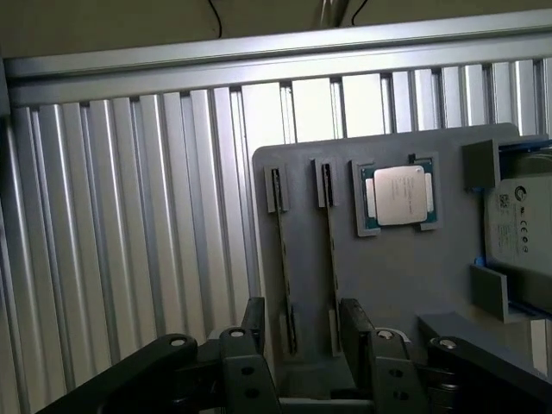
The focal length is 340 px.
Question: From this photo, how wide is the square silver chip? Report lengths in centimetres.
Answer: 3.7 cm

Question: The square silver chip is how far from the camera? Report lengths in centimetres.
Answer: 24.8 cm

